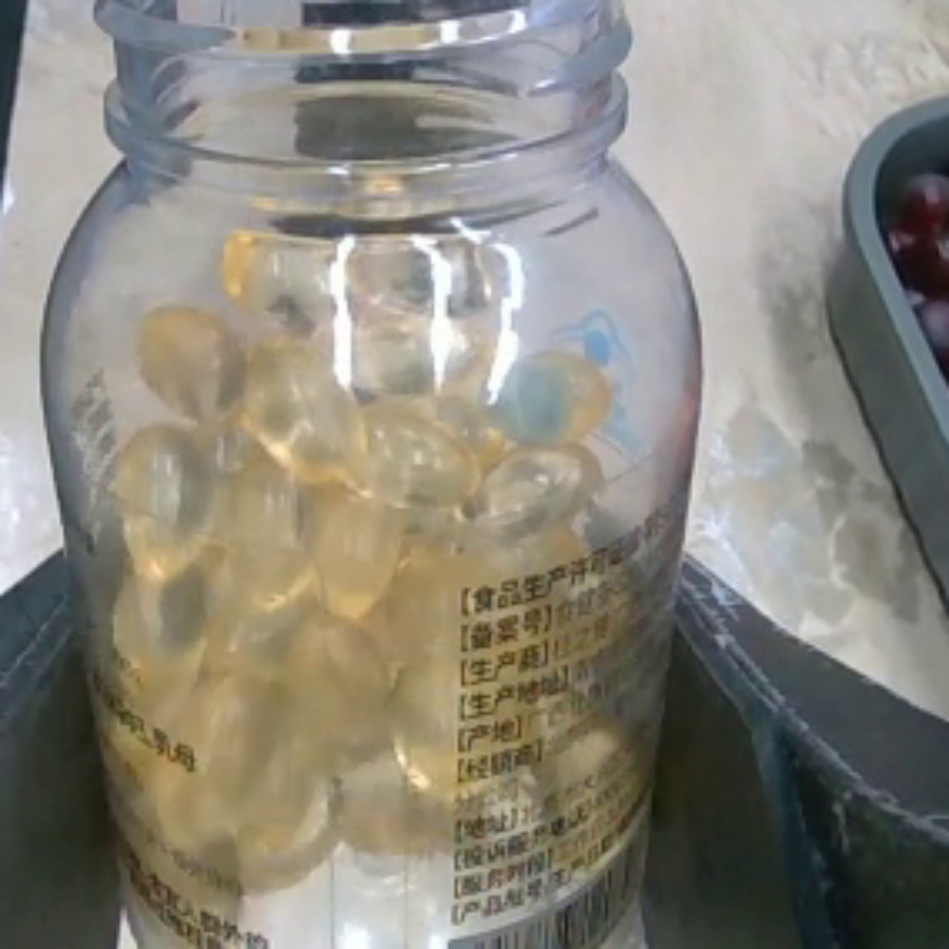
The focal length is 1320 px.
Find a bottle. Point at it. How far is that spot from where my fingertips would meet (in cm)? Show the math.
Where the fingertips would meet: at (385, 553), depth: about 14.9 cm
Bottle: at (375, 315), depth: about 8.5 cm
Forward = object depth - fingertip depth = 8.5 - 14.9 = -6.4 cm
Right of the fingertips: about 0.0 cm
Down from the fingertips: about -2.3 cm
Straight-line distance = sqrt(forward^2 + right^2 + down^2) = sqrt((-6.4)^2 + 0.0^2 + (-2.3)^2) = 6.8 cm
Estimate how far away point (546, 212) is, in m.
0.088
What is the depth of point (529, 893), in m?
0.104
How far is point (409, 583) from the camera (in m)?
0.090
